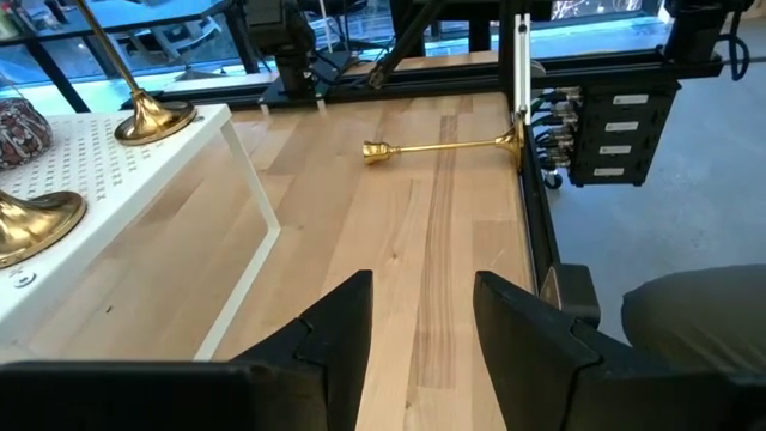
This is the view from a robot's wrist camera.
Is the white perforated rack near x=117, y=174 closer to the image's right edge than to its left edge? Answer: no
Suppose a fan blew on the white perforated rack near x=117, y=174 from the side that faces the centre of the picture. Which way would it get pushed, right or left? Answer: left
